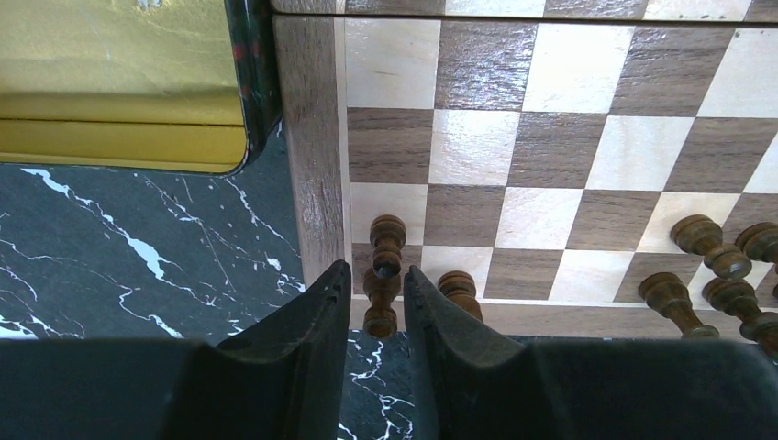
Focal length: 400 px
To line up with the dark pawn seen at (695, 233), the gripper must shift right.
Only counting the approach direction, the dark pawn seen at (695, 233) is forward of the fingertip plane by 1.4 centimetres.
